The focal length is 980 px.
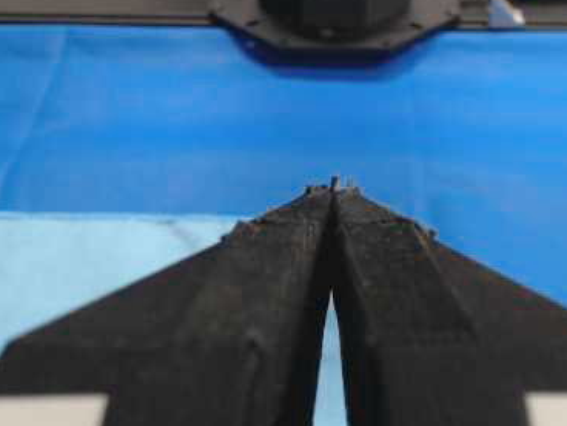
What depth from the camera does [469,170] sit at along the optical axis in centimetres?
59.3

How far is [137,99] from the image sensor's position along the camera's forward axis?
0.66 meters

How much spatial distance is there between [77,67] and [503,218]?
1.064 feet

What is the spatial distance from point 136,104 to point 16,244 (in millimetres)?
152

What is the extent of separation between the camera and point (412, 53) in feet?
2.34

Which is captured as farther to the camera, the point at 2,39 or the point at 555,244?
the point at 2,39

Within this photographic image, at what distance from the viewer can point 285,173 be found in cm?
59.0

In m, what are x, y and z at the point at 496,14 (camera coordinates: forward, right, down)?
(0.743, 0.164, -0.152)

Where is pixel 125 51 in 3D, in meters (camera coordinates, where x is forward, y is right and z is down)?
(0.718, -0.115, -0.118)

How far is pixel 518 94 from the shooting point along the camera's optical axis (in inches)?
26.24

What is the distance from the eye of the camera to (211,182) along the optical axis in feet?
1.91

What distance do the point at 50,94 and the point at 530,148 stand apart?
0.32 meters

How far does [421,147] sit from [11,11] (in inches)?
13.71

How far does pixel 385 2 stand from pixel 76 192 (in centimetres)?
26.1

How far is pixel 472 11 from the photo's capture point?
76.2 cm

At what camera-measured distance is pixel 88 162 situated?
0.60m

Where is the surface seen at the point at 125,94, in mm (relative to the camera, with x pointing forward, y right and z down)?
(666, -107, -80)

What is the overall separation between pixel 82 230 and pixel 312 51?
22.4 centimetres

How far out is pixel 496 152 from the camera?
0.61 meters
